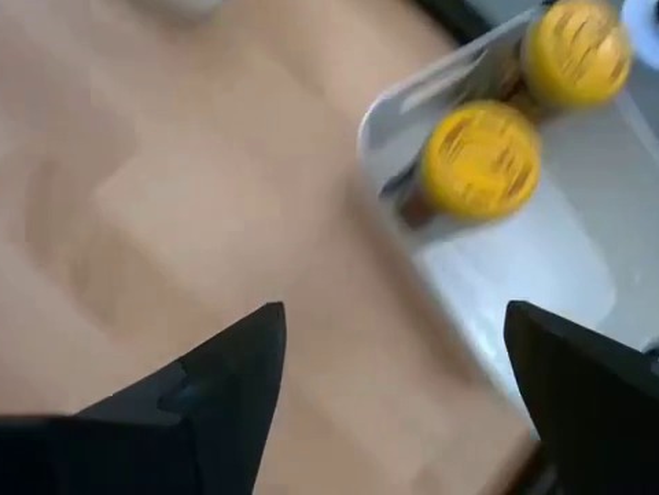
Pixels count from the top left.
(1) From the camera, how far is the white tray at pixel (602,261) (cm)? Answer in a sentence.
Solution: The range from the camera to the white tray at pixel (602,261) is 29.2 cm.
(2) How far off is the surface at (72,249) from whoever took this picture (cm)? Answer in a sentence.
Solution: Seen from the camera, the surface at (72,249) lies at a depth of 26.8 cm.
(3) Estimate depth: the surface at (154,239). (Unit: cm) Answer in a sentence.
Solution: The surface at (154,239) has a depth from the camera of 27.2 cm.
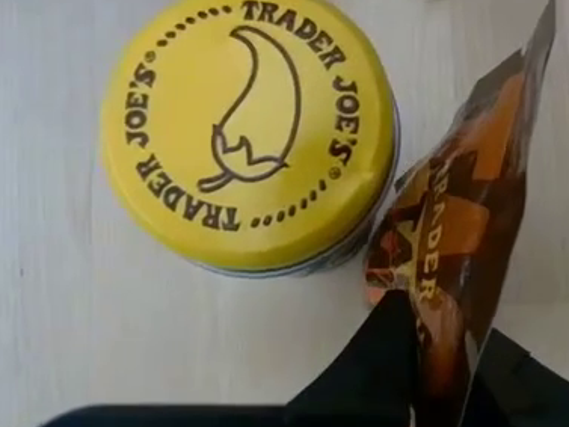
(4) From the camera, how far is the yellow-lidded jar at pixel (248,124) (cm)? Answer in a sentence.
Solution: The range from the camera to the yellow-lidded jar at pixel (248,124) is 7.7 cm.
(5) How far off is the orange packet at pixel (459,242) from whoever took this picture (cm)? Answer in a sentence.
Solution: Seen from the camera, the orange packet at pixel (459,242) lies at a depth of 7.3 cm.
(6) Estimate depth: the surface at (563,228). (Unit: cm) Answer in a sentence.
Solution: The surface at (563,228) has a depth from the camera of 16.9 cm.
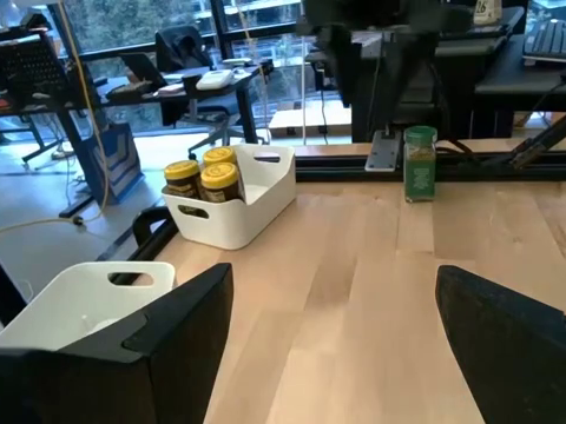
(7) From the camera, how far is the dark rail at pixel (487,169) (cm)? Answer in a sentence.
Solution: The range from the camera to the dark rail at pixel (487,169) is 59.0 cm.
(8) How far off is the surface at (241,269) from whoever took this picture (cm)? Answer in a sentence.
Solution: Seen from the camera, the surface at (241,269) lies at a depth of 50.2 cm.
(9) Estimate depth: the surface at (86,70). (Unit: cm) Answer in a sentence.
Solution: The surface at (86,70) has a depth from the camera of 206.8 cm.
